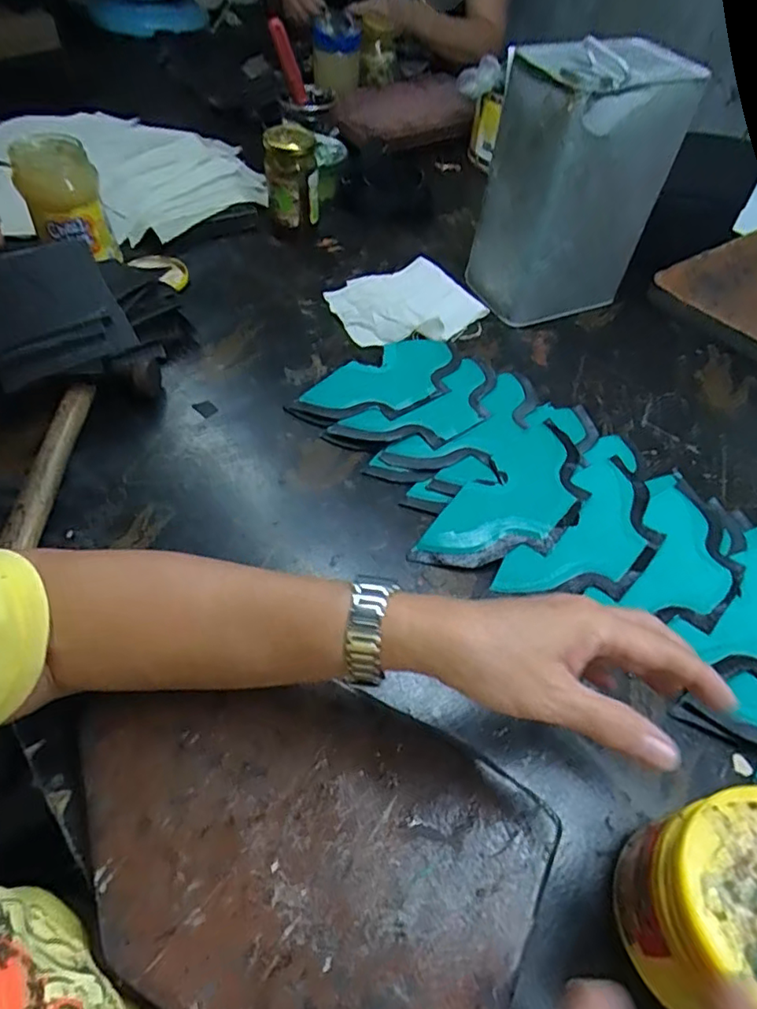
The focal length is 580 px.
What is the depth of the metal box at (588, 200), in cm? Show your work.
Edges: (635, 37), (509, 326)
Actual span ≈ 30.9 cm
Span in pixels = √((635 - 509)² + (326 - 37)²) = 315 px
Depth = focal length · actual span / span in pixels = 580 · 30.9 / 315 = 56.9 cm
